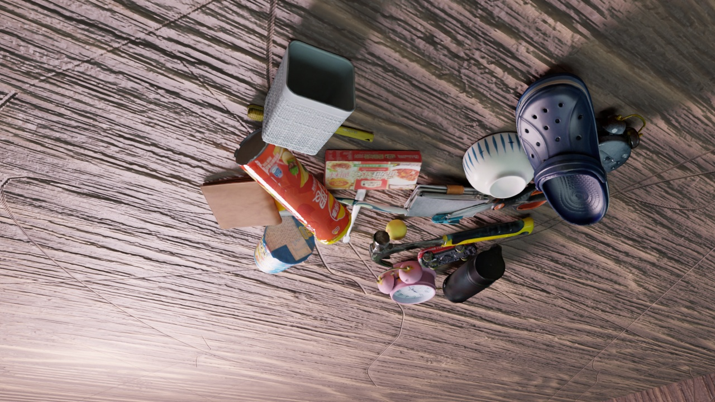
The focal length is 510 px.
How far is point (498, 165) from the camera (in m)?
0.782
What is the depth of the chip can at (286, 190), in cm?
79.7
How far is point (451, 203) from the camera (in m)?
0.884
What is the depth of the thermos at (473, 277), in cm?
107.2
